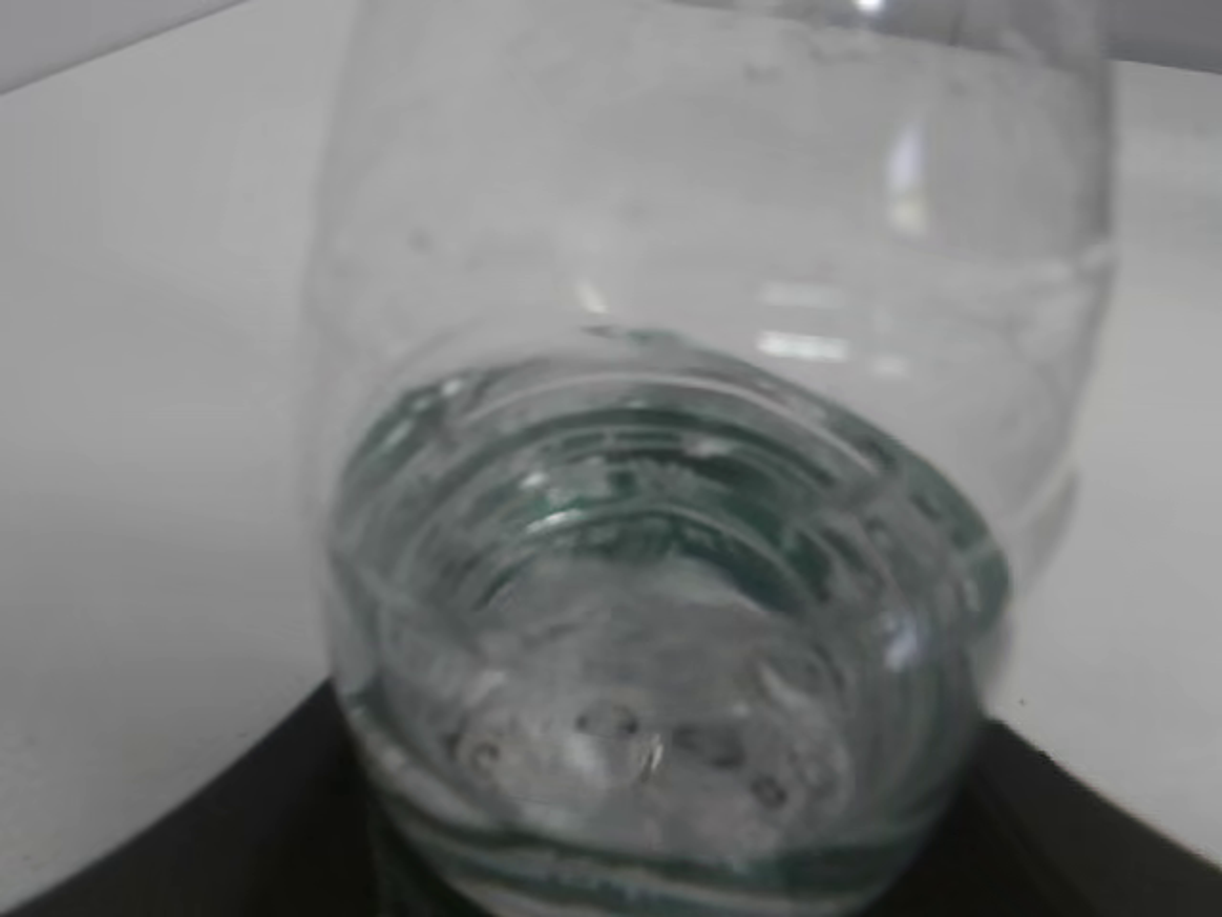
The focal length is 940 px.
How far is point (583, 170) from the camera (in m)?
0.38
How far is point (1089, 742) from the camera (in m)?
0.19
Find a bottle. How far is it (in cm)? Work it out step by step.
Position in the image: (707, 383)
Edges: (312, 458), (1060, 458)
Apparent size = 1060 - 312 = 748 px
Actual size ≈ 20.0 cm
Distance = focal length * actual size / apparent size = 940 * 20.0 / 748 = 25.1 cm
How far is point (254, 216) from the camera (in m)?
0.34
